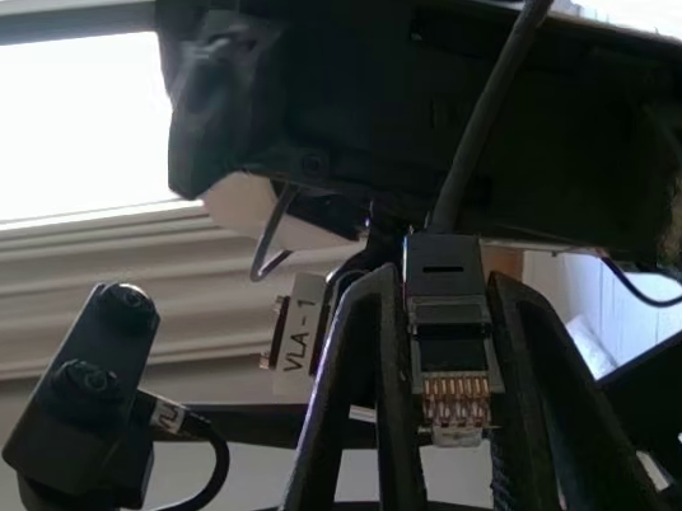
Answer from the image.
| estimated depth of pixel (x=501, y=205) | 7.9 inches. |
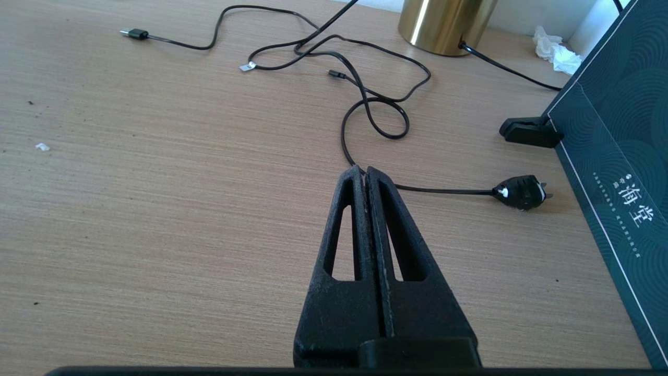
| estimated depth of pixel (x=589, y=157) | 12.9 inches. |
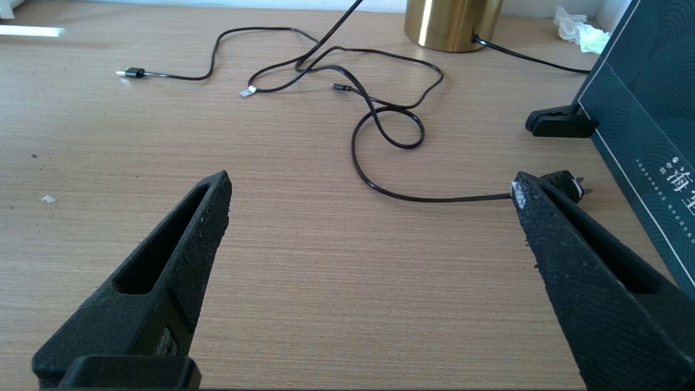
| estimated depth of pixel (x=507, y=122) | 15.3 inches. |
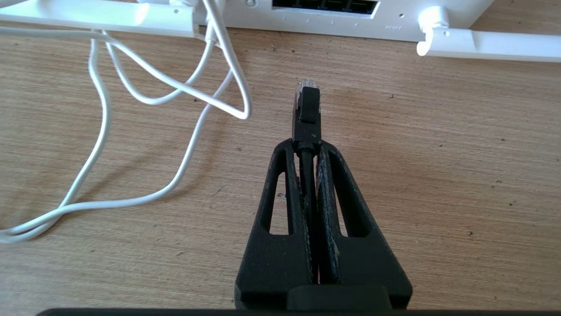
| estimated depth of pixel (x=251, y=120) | 5.8 inches. |
